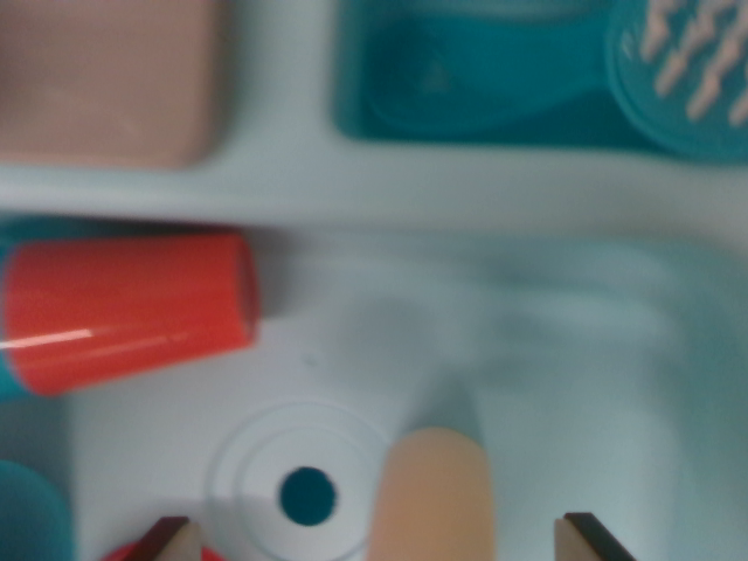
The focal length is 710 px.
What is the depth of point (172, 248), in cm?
17.7
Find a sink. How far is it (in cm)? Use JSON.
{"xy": [562, 350], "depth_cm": 20.1}
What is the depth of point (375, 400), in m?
0.207
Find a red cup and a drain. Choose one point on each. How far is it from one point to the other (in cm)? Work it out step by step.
Red cup: pixel (127, 311), depth ≈ 17.2 cm
Drain: pixel (307, 496), depth ≈ 21.3 cm
Gap in the image plane ≈ 6.8 cm
Depth gap = 21.3 − 17.2 = 4.1 cm
Total distance = √(gap in the image plane² + depth gap²) = √(6.8² + 4.1²) = 7.9 cm
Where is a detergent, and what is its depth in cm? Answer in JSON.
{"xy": [431, 497], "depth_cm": 16.0}
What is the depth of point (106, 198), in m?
0.138
